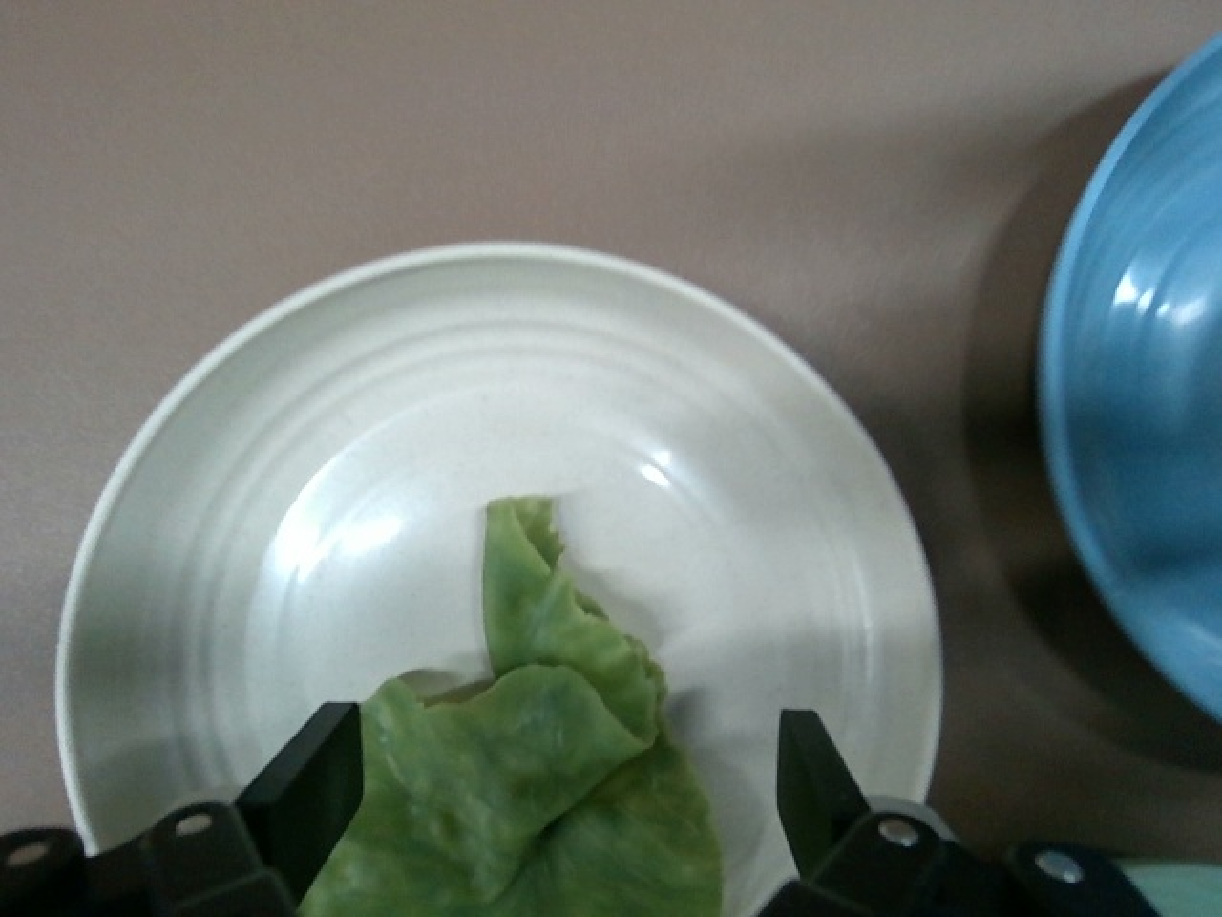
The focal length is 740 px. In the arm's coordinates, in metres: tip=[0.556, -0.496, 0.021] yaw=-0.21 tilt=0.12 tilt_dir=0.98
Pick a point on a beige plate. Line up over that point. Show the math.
Beige plate: at (384, 440)
Going straight down, the gripper lands at: (570, 744)
Error right in the picture: about -0.045 m
Error up in the picture: about 0.070 m
Picture right, in the arm's axes = (cos(yaw), sin(yaw)) = (cos(-0.21), sin(-0.21)) = (0.978, -0.208)
Picture up, in the arm's axes = (-sin(yaw), cos(yaw)) = (0.208, 0.978)
Move = error right * picture right + error up * picture up = -0.045 * (0.978, -0.208) + 0.070 * (0.208, 0.978) = (-0.029, 0.078) m
New position = tip + move = (0.556, -0.496) + (-0.029, 0.078) = (0.527, -0.418) m
Length of the move = sqrt((-0.029)^2 + 0.078^2) = 0.083 m
Already lined up (within 0.02 m)? 0.083 >= 0.02, so no
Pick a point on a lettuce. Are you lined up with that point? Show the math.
Lettuce: at (535, 763)
Going straight down, the gripper lands at: (570, 744)
Error right in the picture: about -0.008 m
Error up in the picture: about -0.004 m
Picture right, in the arm's axes = (cos(yaw), sin(yaw)) = (cos(-0.21), sin(-0.21)) = (0.978, -0.208)
Picture up, in the arm's axes = (-sin(yaw), cos(yaw)) = (0.208, 0.978)
Move = error right * picture right + error up * picture up = -0.008 * (0.978, -0.208) + (-0.004) * (0.208, 0.978) = (-0.009, -0.002) m
New position = tip + move = (0.556, -0.496) + (-0.009, -0.002) = (0.547, -0.498) m
Length of the move = sqrt((-0.009)^2 + (-0.002)^2) = 0.009 m
Lined up (within 0.02 m)? 0.009 < 0.02, so yes
